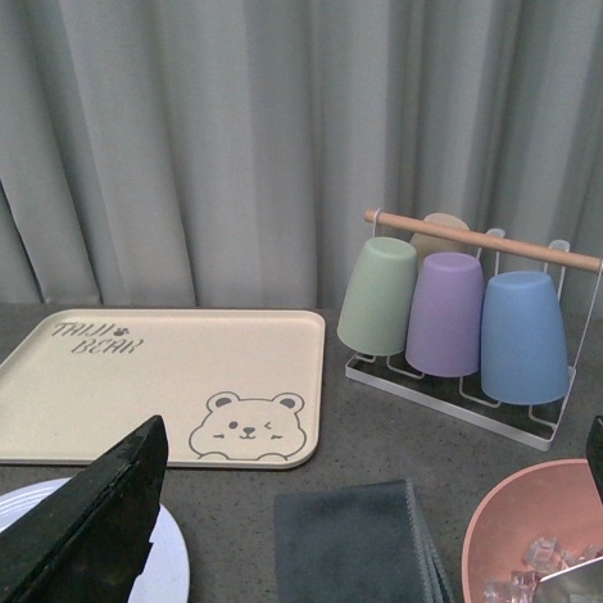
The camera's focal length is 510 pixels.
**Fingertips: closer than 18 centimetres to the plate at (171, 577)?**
no

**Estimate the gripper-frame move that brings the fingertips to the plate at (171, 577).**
left by 11.6 centimetres, then down by 27.0 centimetres, then forward by 14.0 centimetres

